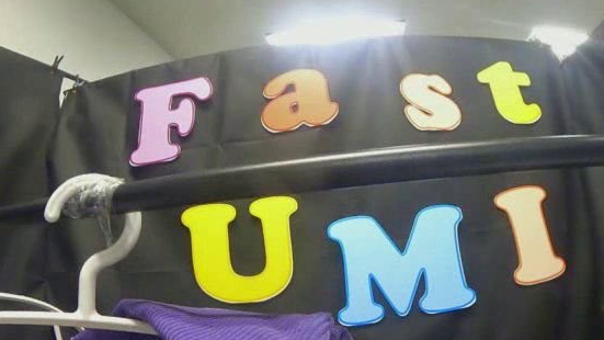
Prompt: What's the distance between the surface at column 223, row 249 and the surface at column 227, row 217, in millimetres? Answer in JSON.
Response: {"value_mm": 102}

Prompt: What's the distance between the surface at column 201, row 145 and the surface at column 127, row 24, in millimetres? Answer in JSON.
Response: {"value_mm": 1971}

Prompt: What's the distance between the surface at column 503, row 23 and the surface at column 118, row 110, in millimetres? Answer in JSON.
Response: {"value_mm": 3190}

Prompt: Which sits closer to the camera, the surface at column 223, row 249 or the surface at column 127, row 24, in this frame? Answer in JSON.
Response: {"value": "surface at column 223, row 249"}

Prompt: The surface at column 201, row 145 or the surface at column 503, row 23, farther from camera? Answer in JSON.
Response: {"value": "surface at column 503, row 23"}

